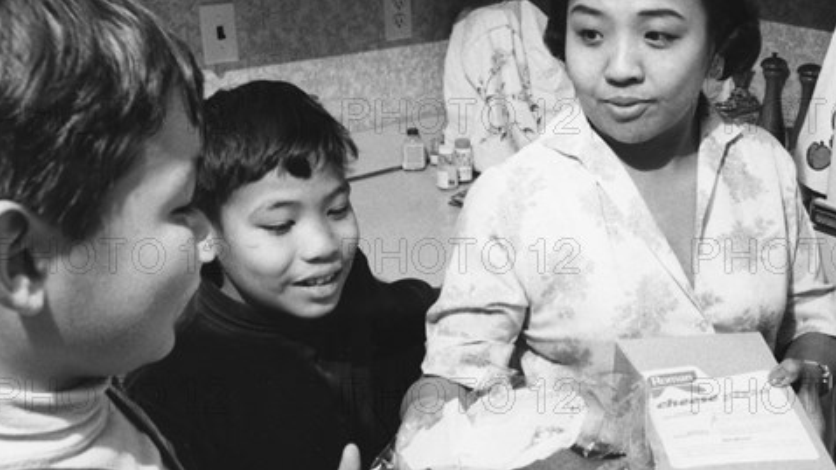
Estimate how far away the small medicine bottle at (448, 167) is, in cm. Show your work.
Edge pixels: (444, 144), (447, 190)
Physical size ≈ 9.9 cm
Size in the image = √((447 - 444)² + (190 - 144)²) = 46 px
Focal length ≈ 850 px
Depth = focal length · physical size / size in the image = 850 · 9.9 / 46 = 182.9 cm
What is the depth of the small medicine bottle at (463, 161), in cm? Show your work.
Edge pixels: (462, 138), (466, 184)
Physical size ≈ 10.1 cm
Size in the image = √((466 - 462)² + (184 - 138)²) = 46 px
Depth = focal length · physical size / size in the image = 850 · 10.1 / 46 = 186.6 cm
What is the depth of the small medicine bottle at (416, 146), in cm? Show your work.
Edge pixels: (414, 127), (414, 171)
Physical size ≈ 10.2 cm
Size in the image = 171 - 127 = 44 px
Depth = focal length · physical size / size in the image = 850 · 10.2 / 44 = 197.0 cm
